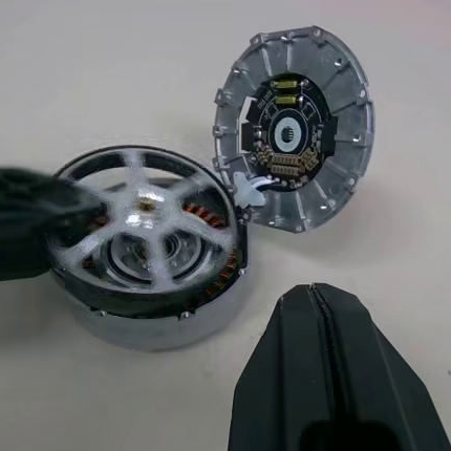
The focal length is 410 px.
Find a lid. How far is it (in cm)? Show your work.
Location: (293, 130)
Opposite edges: (290, 29), (297, 231)
Size in the image = √((297 - 290)² + (231 - 29)²) = 202 px
Actual size ≈ 8.9 cm
Depth = focal length × actual size / size in the image = 410 × 8.9 / 202 = 18.1 cm
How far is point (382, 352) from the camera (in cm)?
6.8
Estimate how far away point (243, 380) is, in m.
0.07
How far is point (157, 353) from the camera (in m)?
0.19
